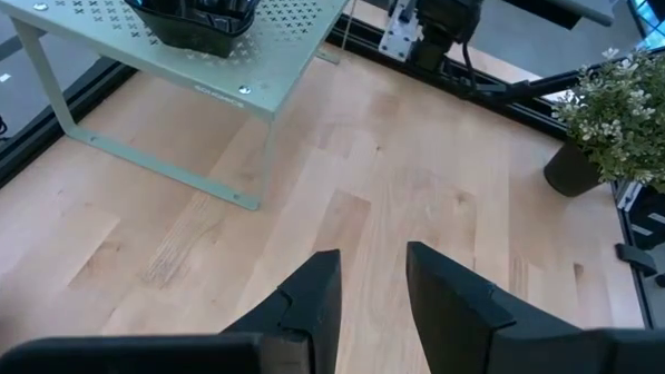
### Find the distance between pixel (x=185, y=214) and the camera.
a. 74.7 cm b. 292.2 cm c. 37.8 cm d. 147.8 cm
c. 37.8 cm

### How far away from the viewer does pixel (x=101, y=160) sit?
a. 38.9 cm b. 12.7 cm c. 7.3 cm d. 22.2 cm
a. 38.9 cm

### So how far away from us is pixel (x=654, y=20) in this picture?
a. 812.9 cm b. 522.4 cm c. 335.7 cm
c. 335.7 cm

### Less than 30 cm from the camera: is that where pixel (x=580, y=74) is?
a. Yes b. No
b. No

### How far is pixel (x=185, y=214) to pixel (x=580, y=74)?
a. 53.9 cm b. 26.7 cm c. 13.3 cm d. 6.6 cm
a. 53.9 cm

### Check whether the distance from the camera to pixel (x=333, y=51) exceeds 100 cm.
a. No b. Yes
a. No

